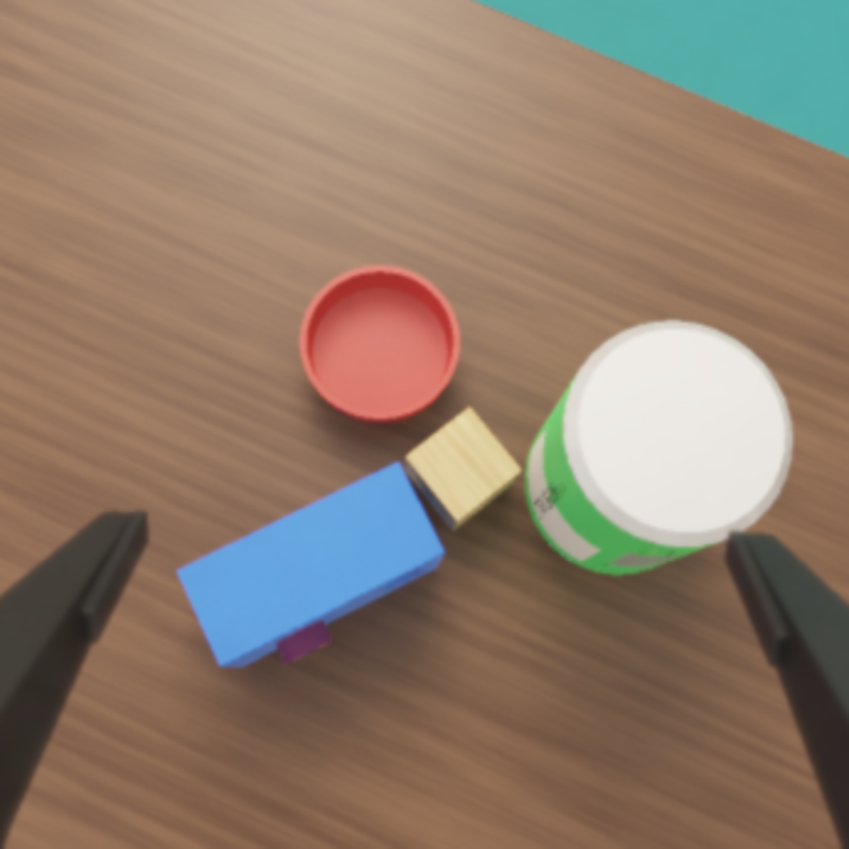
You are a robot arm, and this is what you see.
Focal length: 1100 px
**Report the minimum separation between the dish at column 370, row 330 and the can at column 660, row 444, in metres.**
roughly 0.042 metres

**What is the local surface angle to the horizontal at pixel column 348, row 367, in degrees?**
roughly 0°

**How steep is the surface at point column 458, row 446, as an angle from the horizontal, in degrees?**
roughly 0°

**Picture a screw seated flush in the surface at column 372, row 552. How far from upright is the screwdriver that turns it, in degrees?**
roughly 0°

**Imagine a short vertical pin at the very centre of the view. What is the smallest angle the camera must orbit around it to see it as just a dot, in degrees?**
roughly 13°

